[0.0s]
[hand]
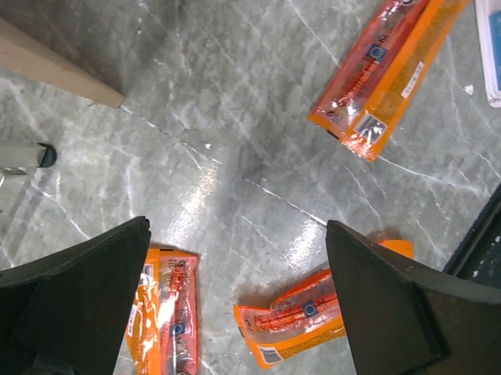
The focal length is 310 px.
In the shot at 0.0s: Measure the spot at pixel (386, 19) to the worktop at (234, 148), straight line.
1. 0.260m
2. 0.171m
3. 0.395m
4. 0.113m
2. 0.171m
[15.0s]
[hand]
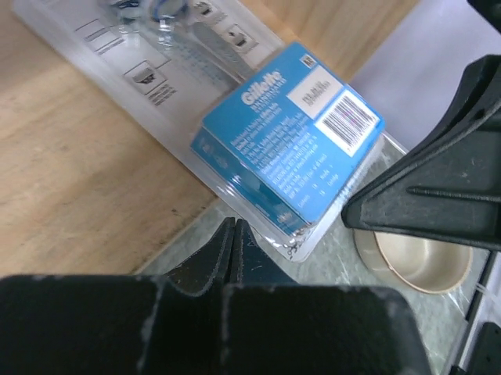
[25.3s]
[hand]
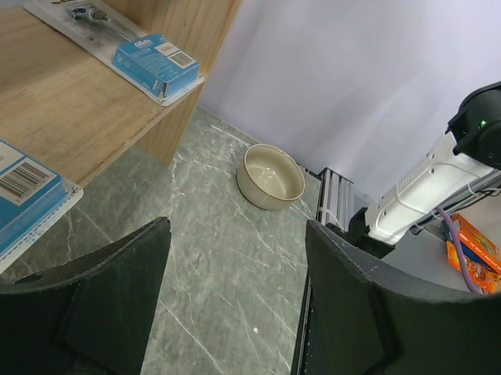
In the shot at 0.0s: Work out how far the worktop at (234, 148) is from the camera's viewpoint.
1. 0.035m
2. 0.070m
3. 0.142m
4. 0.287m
4. 0.287m
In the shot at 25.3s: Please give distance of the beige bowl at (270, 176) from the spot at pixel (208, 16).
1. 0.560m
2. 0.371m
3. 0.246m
2. 0.371m
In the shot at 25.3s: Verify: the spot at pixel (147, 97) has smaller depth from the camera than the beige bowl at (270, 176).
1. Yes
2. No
1. Yes
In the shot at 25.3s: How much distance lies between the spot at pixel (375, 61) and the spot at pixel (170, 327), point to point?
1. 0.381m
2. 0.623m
2. 0.623m
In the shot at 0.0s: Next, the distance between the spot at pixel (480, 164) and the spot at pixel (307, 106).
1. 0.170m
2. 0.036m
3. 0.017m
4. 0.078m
1. 0.170m
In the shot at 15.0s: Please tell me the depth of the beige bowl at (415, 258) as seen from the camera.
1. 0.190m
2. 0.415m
2. 0.415m
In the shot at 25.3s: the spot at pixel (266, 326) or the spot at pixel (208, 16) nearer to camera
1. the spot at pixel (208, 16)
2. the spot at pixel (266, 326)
1. the spot at pixel (208, 16)
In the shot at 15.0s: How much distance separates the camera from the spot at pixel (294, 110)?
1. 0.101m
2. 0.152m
2. 0.152m
